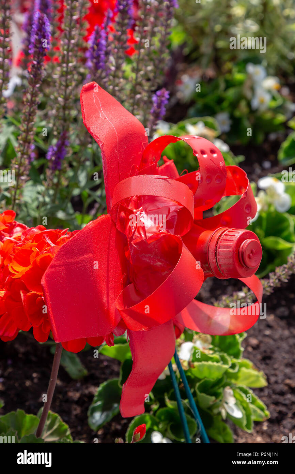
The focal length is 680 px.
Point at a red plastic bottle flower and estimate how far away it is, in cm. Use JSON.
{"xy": [152, 248], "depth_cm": 40.8}
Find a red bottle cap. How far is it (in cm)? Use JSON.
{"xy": [238, 253], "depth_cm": 39.5}
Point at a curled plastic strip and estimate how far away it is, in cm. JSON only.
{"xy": [162, 296], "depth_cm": 38.0}
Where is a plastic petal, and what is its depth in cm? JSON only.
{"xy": [112, 135], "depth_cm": 42.4}
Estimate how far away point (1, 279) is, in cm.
41.7
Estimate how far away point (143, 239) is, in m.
0.406
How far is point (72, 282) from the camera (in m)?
0.378
